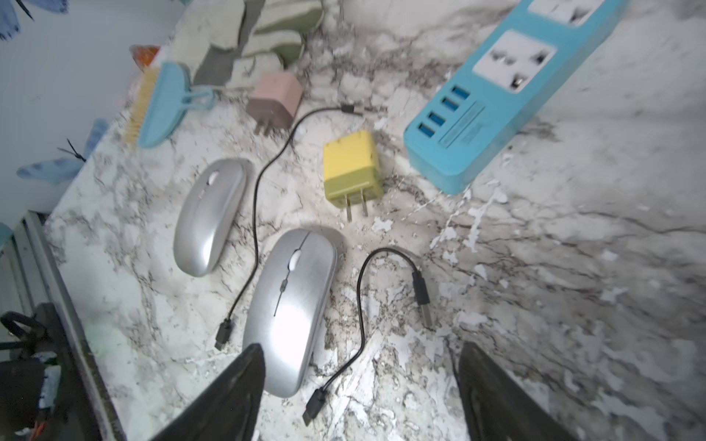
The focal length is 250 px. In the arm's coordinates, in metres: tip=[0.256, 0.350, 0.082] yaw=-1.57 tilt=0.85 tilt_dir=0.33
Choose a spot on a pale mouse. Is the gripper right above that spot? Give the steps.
Pale mouse: pixel (290, 297)
Going straight down, the gripper lands at: (396, 338)
Offset right in the picture ≈ -0.067 m
Offset up in the picture ≈ 0.024 m
Picture right, in the arm's axes = (cos(yaw), sin(yaw)) = (cos(-1.57), sin(-1.57)) = (0.001, -1.000)
Picture up, in the arm's axes = (-sin(yaw), cos(yaw)) = (1.000, 0.001)
Move = offset right × picture right + offset up × picture up = -0.067 × (0.001, -1.000) + 0.024 × (1.000, 0.001) = (0.024, 0.067) m
Goal = tip + move = (0.256, 0.350) + (0.024, 0.067) = (0.280, 0.417) m
Distance to move = √(0.024² + 0.067²) = 0.071 m
Lined up (within 0.02 m)? 0.071 ≥ 0.02, so no
